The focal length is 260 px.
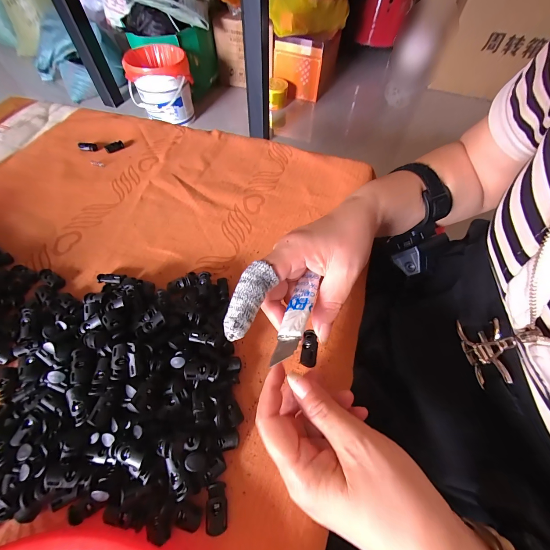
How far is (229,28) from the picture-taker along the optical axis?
132.7cm

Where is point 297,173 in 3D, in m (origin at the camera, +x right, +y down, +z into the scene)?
(0.033, -0.149, 0.383)

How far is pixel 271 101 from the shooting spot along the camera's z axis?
139.6 centimetres

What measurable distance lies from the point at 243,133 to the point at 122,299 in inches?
66.64

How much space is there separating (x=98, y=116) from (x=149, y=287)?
0.373 m

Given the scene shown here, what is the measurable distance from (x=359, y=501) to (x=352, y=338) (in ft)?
0.485

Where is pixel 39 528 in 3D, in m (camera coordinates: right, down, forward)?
(-0.158, 0.171, 0.176)

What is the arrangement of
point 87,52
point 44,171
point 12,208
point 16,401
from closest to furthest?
point 16,401
point 12,208
point 44,171
point 87,52

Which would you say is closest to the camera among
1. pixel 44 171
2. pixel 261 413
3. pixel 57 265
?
pixel 261 413

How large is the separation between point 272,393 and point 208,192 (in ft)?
0.910

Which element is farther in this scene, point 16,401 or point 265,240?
point 265,240

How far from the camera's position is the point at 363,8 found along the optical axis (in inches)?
58.63

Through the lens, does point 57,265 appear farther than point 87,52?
No

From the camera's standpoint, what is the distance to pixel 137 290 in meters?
0.254

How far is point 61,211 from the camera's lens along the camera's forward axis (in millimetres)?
334

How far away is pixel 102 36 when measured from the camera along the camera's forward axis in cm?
126.4

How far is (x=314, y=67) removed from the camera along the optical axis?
1.413 meters

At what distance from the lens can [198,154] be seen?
15.64 inches

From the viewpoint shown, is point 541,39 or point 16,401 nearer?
point 16,401

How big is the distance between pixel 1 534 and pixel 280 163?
1.463ft

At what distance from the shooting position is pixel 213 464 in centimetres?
18.8

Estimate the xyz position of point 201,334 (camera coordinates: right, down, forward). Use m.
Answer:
(-0.062, 0.051, 0.221)

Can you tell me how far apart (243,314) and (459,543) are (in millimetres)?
152
